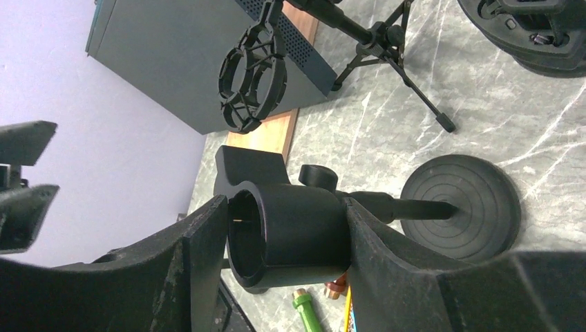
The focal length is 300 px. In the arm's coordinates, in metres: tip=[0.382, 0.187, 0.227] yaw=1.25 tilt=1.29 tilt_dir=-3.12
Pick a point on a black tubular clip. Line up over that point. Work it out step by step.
Black tubular clip: pixel (290, 235)
Going straight down, the gripper lands at: (286, 202)
Gap right in the image ≈ 0.025 m
Gap up in the image ≈ -0.017 m
Image right, in the arm's axes = (cos(yaw), sin(yaw)) = (cos(1.25), sin(1.25)) = (0.315, 0.949)
Image up, in the arm's axes = (-sin(yaw), cos(yaw)) = (-0.949, 0.315)
Move = gap right × image right + gap up × image up = 0.025 × (0.315, 0.949) + (-0.017) × (-0.949, 0.315) = (0.024, 0.018) m
Goal = tip + move = (0.382, 0.187) + (0.024, 0.018) = (0.406, 0.205) m
Length of the move = √(0.024² + 0.018²) = 0.030 m
Lined up before moving (within 0.02 m)? 0.030 ≥ 0.02, so no
